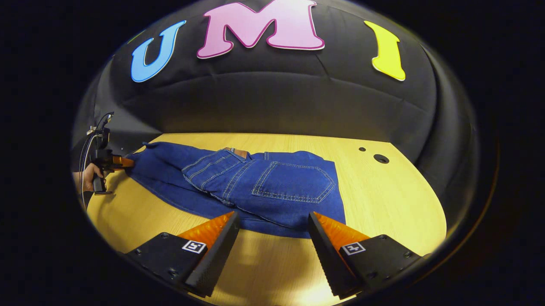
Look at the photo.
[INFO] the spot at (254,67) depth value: 317 mm
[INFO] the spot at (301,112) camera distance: 419 mm
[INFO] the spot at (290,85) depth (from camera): 352 mm
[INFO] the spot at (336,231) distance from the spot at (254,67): 433 mm
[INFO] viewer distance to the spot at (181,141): 510 mm
